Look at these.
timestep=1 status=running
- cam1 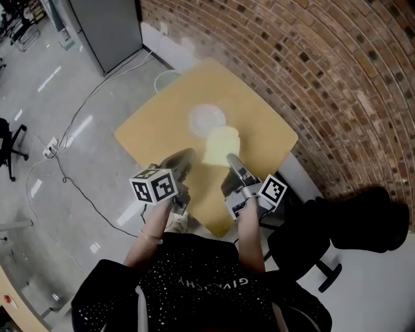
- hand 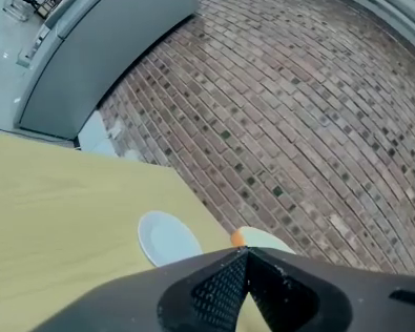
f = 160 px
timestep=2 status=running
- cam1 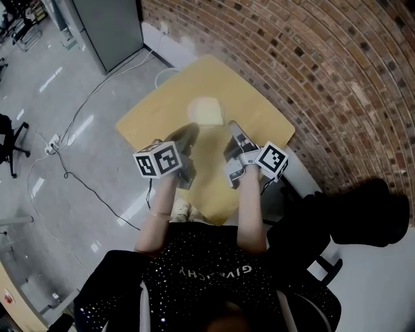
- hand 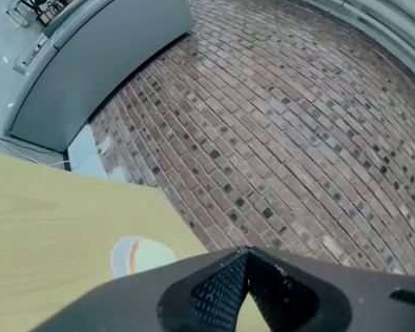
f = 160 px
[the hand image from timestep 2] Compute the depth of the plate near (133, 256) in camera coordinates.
29 cm.
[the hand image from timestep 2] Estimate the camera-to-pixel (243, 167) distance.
75 cm.
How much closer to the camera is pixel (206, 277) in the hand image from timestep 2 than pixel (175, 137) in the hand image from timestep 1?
87 cm.
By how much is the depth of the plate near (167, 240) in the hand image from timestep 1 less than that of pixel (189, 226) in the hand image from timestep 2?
46 cm.
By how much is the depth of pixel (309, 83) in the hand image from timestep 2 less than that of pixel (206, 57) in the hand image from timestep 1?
21 cm.
